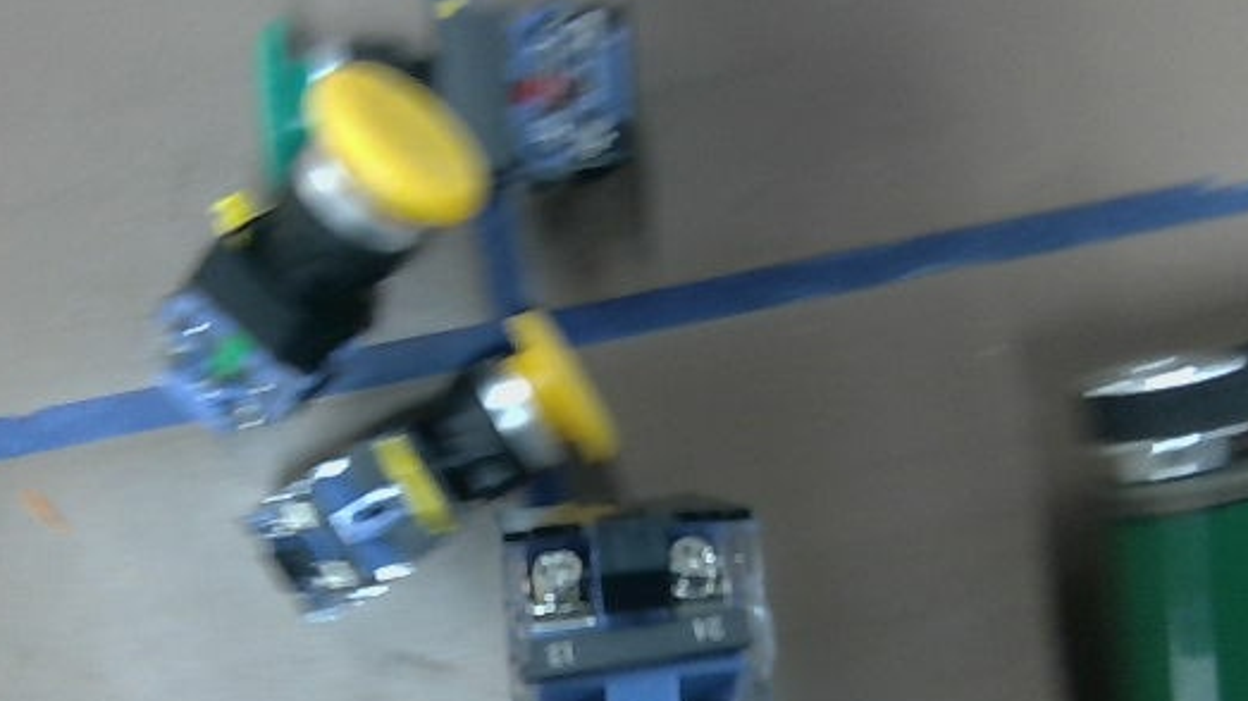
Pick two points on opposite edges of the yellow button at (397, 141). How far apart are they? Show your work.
Physical span ≈ 3.7 cm
Edges: (334, 71), (467, 218)
Span in pixels = √((467 − 334)² + (218 − 71)²) = 198 px
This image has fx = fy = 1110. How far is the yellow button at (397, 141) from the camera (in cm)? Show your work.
Distance = focal length × physical span / span in pixels = 1110 × 3.7 / 198 = 20.7 cm
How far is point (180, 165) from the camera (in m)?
0.259
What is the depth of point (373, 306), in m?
0.266
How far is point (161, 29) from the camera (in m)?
0.254
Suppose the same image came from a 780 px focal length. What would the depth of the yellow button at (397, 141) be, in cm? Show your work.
Distance = focal length × physical span / span in pixels = 780 × 3.7 / 198 = 14.6 cm
